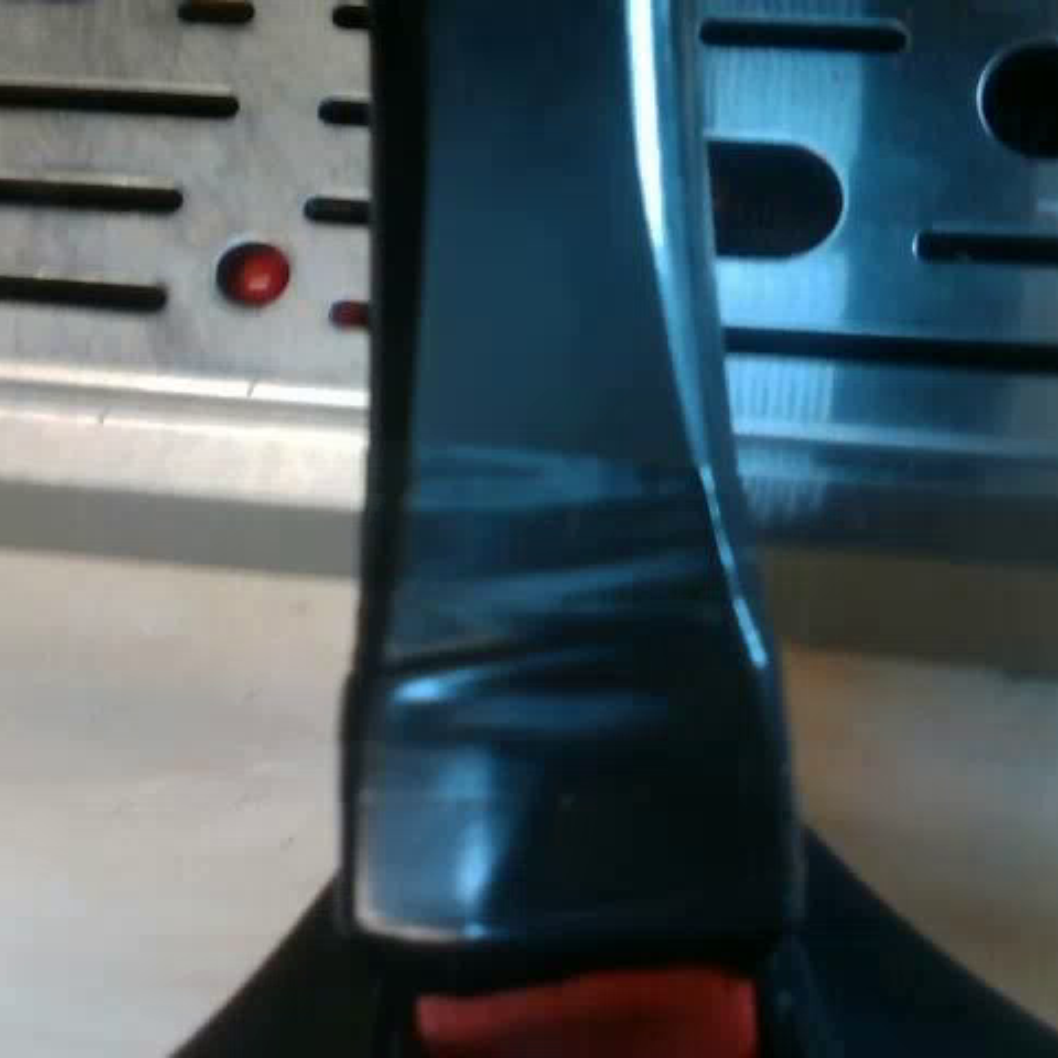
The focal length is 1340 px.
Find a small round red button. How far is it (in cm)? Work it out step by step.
Position in the image: (254, 270)
Endpoints: (219, 275), (289, 275)
Size in pixels = 289 − 219 = 70 px
Real size ≈ 1.0 cm
Depth = focal length × real size / size in pixels = 1340 × 1.0 / 70 = 19.1 cm
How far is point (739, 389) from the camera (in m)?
0.187
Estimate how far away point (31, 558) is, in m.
0.252
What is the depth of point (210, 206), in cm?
20.2
